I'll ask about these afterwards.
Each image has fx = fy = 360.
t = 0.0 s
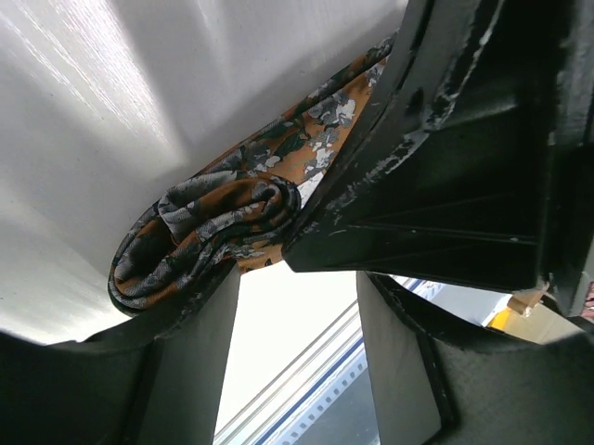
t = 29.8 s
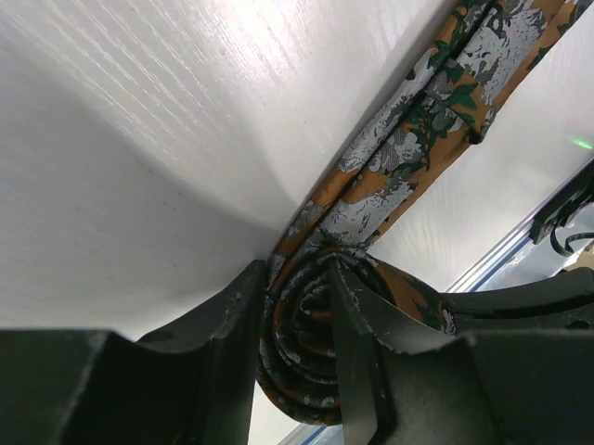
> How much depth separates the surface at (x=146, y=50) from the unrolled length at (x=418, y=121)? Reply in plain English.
The unrolled length at (x=418, y=121) is 57 mm farther back.
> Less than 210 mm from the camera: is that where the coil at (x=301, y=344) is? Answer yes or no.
Yes.
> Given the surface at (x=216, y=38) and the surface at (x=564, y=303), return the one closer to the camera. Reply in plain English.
The surface at (x=216, y=38) is closer to the camera.
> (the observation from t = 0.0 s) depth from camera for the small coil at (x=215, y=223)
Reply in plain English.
It's roughly 117 mm from the lens.
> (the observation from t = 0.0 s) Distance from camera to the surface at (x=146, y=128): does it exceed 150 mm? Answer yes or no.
No.
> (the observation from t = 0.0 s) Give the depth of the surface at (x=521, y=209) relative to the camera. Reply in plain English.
Maybe 85 mm.
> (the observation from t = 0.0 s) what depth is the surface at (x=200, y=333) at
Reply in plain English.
About 96 mm from the camera.
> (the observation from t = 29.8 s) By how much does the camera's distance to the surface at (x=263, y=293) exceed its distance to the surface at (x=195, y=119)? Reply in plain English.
It's 53 mm farther away.
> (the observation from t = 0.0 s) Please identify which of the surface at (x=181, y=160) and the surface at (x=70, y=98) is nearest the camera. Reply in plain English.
The surface at (x=70, y=98), it seems.
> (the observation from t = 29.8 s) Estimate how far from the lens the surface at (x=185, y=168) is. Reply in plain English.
Depth: 105 mm.
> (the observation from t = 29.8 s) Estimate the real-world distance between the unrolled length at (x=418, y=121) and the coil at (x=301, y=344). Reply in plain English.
Close to 101 mm.
